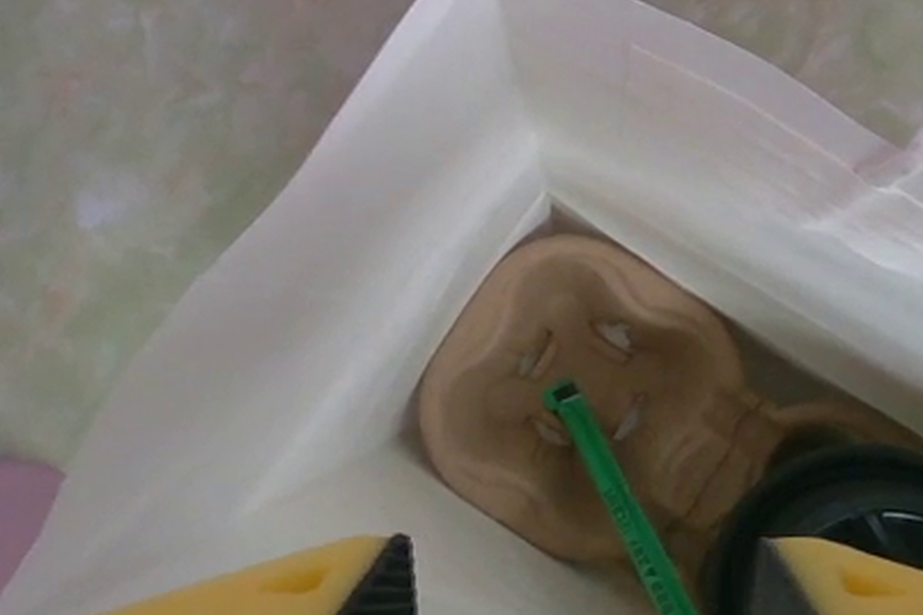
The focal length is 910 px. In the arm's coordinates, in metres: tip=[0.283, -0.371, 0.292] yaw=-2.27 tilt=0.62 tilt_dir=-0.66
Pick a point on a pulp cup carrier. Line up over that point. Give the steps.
Pulp cup carrier: at (503, 405)
Where the gripper would land: (601, 390)
Offset right in the image ≈ -0.037 m
Offset up in the image ≈ -0.005 m
Image right, in the arm's axes = (cos(yaw), sin(yaw)) = (cos(-2.27), sin(-2.27)) = (-0.644, -0.765)
Image up, in the arm's axes = (-sin(yaw), cos(yaw)) = (0.765, -0.644)
Move = offset right × image right + offset up × image up = -0.037 × (-0.644, -0.765) + (-0.005) × (0.765, -0.644) = (0.020, 0.032) m
New position = tip + move = (0.283, -0.371) + (0.020, 0.032) = (0.303, -0.339) m
Length of the move = √(0.020² + 0.032²) = 0.038 m
Lined up already (within 0.02 m)? 0.038 ≥ 0.02, so no
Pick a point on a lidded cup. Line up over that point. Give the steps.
Lidded cup: at (882, 508)
Where the gripper would land: (601, 390)
Offset right in the image ≈ 0.073 m
Offset up in the image ≈ -0.022 m
Image right, in the arm's axes = (cos(yaw), sin(yaw)) = (cos(-2.27), sin(-2.27)) = (-0.644, -0.765)
Image up, in the arm's axes = (-sin(yaw), cos(yaw)) = (0.765, -0.644)
Move = offset right × image right + offset up × image up = 0.073 × (-0.644, -0.765) + (-0.022) × (0.765, -0.644) = (-0.064, -0.042) m
New position = tip + move = (0.283, -0.371) + (-0.064, -0.042) = (0.219, -0.413) m
Length of the move = √((-0.064)² + (-0.042)²) = 0.077 m
Lined up already (within 0.02 m)? 0.077 ≥ 0.02, so no
